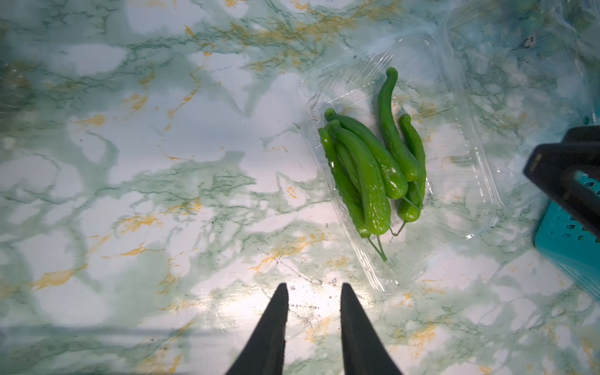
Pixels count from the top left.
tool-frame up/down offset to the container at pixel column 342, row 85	up by 6.9 cm
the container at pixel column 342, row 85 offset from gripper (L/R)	right by 3.3 cm
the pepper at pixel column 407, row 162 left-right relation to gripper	right
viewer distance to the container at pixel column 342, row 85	20.9 cm
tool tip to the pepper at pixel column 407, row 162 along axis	11.8 cm
